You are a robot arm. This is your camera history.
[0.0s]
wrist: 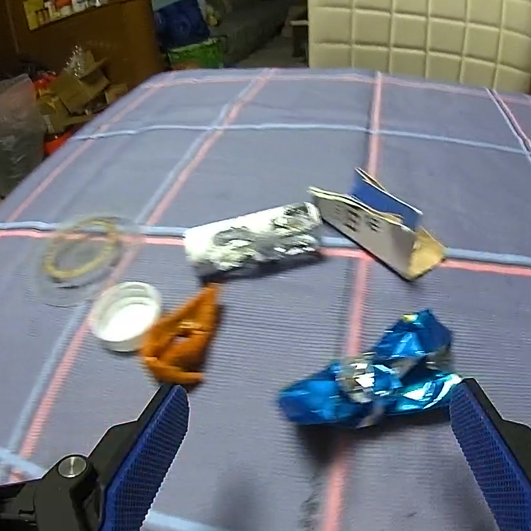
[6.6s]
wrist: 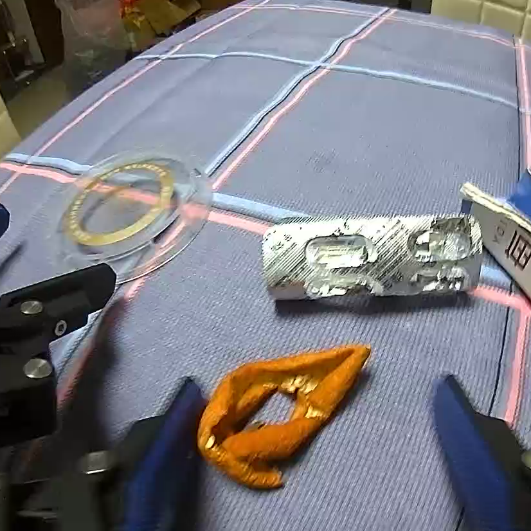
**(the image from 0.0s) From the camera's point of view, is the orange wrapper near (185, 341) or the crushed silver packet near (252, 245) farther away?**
crushed silver packet

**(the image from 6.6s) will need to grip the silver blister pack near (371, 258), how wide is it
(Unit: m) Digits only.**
0.027

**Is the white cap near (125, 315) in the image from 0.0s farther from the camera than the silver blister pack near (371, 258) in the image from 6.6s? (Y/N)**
Y.

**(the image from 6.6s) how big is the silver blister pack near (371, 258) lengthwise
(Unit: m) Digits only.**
0.075

